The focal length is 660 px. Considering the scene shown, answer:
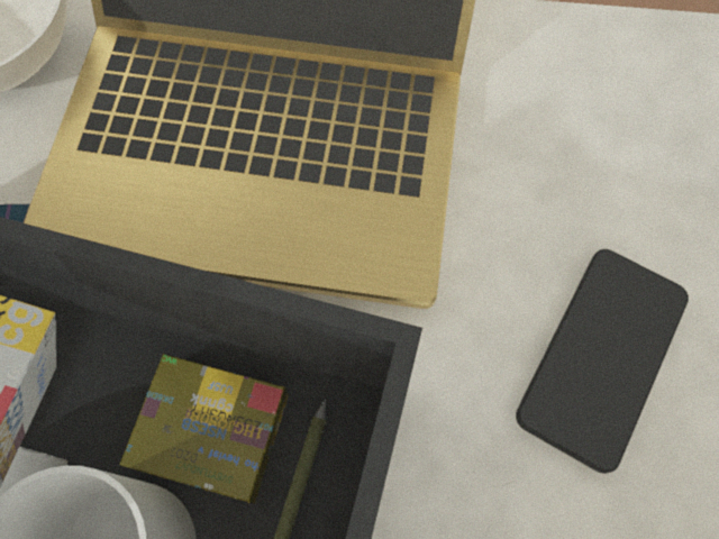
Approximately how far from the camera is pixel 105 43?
540 mm

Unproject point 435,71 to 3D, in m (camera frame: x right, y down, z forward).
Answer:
(0.062, -0.161, 0.535)

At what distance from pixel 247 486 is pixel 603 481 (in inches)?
9.06

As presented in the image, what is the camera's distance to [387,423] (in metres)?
0.322

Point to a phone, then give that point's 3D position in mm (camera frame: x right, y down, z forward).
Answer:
(602, 361), at (167, 63, 453)

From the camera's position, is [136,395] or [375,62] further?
[375,62]

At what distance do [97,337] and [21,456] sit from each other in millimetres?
99

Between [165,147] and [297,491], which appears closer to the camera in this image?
[297,491]

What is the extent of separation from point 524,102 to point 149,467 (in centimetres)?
39.5

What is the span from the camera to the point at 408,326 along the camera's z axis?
341 millimetres

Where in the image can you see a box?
[207,428]

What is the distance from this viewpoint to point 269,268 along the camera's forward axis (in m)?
0.468

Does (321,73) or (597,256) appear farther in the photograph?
(321,73)

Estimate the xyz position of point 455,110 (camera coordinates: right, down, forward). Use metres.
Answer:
(0.076, -0.126, 0.522)

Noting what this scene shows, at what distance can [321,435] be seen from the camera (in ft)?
1.425

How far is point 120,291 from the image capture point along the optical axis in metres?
0.393

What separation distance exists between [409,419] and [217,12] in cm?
35.0

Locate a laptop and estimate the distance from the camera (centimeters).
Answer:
[266, 140], 50.7 centimeters

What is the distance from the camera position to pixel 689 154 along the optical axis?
0.526 m

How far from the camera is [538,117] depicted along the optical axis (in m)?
0.537
